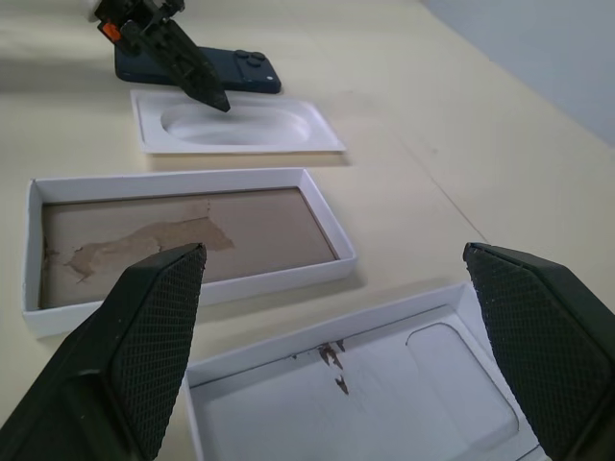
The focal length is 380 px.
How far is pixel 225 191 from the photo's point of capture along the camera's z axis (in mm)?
281

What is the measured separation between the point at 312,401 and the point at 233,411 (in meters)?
0.04

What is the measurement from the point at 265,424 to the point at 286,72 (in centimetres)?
39.0

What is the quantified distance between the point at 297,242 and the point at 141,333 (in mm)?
200

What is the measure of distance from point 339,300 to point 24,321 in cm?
16.9

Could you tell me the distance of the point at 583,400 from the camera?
0.06 metres

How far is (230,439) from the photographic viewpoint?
17.0cm

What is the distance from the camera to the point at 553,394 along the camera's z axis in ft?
0.22

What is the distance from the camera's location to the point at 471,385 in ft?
0.70

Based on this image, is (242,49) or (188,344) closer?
(188,344)

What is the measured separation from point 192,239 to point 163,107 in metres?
0.16

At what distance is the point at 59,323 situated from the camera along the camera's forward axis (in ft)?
0.59

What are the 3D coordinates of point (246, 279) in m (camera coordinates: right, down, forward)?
(-0.031, 0.028, 0.213)

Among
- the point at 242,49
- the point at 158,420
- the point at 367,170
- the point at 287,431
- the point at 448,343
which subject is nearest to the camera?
the point at 158,420

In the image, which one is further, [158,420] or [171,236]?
[171,236]

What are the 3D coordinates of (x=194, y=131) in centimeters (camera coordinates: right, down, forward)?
(-9.2, -8.5, 32.4)

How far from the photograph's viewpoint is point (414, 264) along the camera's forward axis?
276 millimetres

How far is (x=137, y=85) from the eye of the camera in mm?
350

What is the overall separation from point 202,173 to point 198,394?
0.477 ft

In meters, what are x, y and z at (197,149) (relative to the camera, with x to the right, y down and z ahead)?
(-0.083, -0.064, 0.298)

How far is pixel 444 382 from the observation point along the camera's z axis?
0.702 feet

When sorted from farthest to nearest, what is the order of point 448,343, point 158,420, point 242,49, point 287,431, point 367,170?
1. point 242,49
2. point 367,170
3. point 448,343
4. point 287,431
5. point 158,420

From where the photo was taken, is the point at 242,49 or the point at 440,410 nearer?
the point at 440,410
